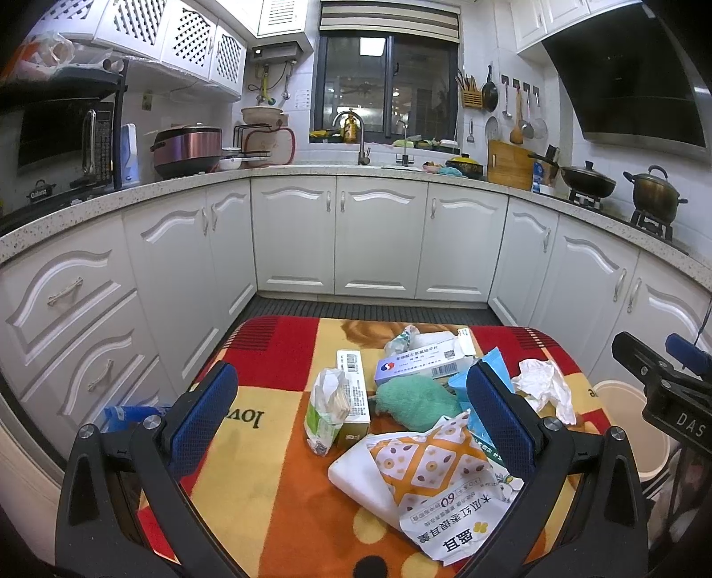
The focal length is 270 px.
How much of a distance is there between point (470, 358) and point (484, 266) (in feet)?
4.33

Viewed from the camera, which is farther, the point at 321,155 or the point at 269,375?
the point at 321,155

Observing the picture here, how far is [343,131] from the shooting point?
1639mm

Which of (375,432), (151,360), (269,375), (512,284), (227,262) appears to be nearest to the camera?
(375,432)

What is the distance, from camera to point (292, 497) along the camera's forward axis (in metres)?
0.19

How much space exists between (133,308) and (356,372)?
0.64 meters

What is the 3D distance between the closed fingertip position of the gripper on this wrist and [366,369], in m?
0.24

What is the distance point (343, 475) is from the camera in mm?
191

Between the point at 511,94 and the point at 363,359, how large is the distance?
6.181 feet

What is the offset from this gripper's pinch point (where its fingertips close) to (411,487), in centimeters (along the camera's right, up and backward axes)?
(4.2, -10.6, -2.6)

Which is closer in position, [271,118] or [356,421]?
[356,421]

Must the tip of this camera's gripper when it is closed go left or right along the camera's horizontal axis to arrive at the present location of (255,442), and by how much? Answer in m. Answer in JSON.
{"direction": "left", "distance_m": 0.101}

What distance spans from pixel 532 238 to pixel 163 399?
5.195 feet

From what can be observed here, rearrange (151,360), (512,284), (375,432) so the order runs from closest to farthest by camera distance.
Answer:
(375,432) → (151,360) → (512,284)

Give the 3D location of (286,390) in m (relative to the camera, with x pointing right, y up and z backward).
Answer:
(-0.082, -0.122, -0.317)

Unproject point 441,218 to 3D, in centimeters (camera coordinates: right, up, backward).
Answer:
(45.8, 37.3, -133.2)

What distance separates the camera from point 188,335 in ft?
2.75

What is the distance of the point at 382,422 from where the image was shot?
27.7 cm

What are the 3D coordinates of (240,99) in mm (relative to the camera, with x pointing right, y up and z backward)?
(-687, 1170, -1270)

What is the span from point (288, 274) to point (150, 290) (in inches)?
36.19

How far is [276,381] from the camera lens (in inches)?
12.93

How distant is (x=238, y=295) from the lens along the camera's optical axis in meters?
1.28

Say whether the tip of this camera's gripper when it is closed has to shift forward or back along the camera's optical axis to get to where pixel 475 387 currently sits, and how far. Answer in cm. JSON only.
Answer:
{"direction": "back", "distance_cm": 3.1}

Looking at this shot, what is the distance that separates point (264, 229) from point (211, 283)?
1.664ft

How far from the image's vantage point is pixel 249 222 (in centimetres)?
134.6

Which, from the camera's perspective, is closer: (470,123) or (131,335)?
(131,335)

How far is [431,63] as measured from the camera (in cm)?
148.5
